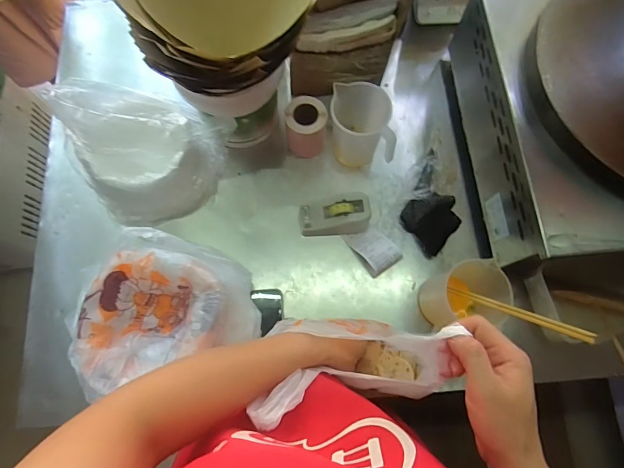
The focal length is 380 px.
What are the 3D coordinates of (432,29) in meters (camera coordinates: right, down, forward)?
(0.236, -0.400, 0.741)

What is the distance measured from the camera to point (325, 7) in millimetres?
560

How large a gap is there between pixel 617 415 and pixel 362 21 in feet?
4.489

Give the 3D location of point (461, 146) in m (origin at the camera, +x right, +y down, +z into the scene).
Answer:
(0.275, -0.160, 0.694)

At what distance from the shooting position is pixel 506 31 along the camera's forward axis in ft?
1.761

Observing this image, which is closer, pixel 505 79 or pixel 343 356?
pixel 343 356

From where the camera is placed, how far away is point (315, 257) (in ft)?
2.104

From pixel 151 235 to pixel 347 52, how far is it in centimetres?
41.2

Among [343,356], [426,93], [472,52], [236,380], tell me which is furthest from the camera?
[426,93]

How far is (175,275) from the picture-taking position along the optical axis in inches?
20.17

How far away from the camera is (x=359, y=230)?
2.073 feet

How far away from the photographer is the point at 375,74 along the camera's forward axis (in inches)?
26.59

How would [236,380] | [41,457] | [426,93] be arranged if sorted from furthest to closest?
[426,93], [236,380], [41,457]

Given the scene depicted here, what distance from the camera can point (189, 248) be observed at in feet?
1.808

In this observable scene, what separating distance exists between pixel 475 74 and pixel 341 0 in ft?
0.802

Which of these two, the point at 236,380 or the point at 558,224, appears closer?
the point at 236,380

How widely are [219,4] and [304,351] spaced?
1.494ft

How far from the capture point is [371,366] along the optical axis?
508 millimetres

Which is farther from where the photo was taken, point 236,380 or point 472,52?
point 472,52

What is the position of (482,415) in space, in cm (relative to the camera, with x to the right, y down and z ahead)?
(12.5, 13.3, 27.7)

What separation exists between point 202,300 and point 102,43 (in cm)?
66.7

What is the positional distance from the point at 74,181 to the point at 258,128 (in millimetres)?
336

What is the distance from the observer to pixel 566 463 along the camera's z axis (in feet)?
4.470
